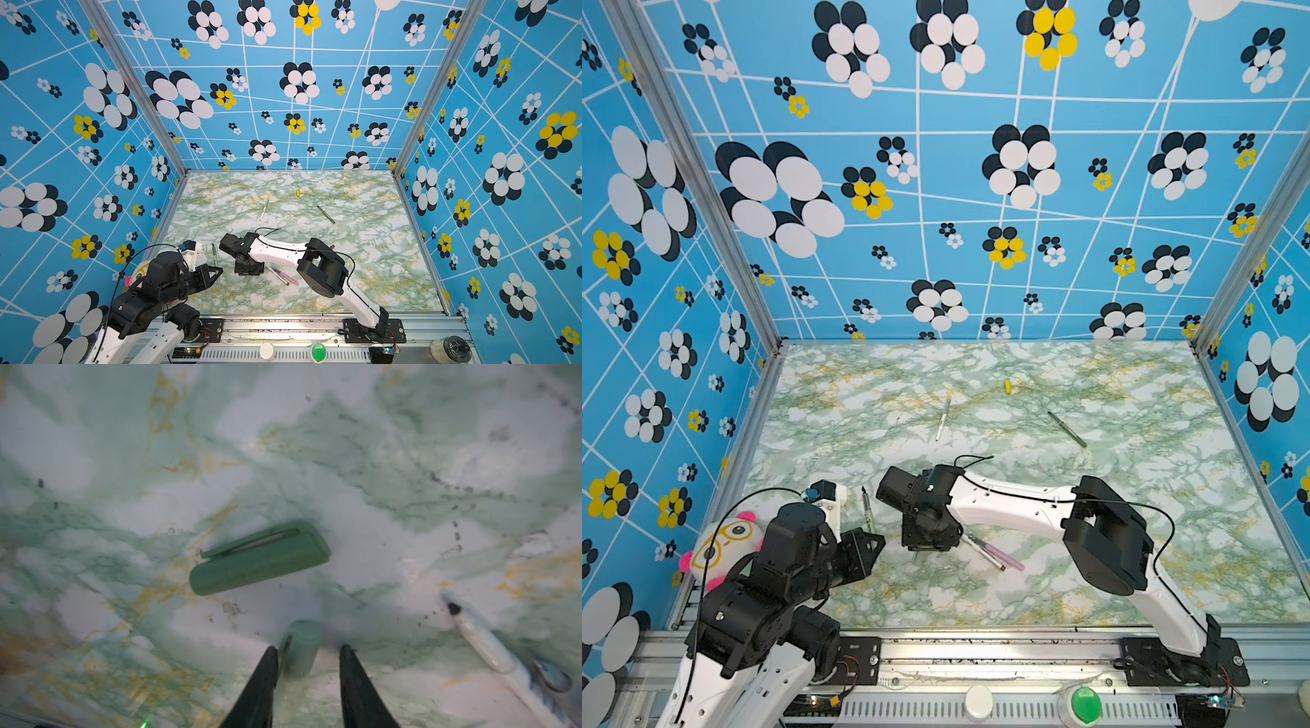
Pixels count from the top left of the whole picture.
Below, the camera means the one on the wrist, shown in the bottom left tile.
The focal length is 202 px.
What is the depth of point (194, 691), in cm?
13.2
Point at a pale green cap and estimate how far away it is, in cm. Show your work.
Location: (300, 647)
Opposite edges: (288, 677), (310, 620)
Size in pixels = √((310 − 288)² + (677 − 620)²) = 61 px
Actual size ≈ 2.7 cm
Distance from the camera = focal length × actual size ÷ size in pixels = 202 × 2.7 ÷ 61 = 8.9 cm
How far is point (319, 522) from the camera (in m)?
0.08
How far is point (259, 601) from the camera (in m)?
0.10
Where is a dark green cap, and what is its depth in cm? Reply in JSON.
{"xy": [258, 559], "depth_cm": 7.6}
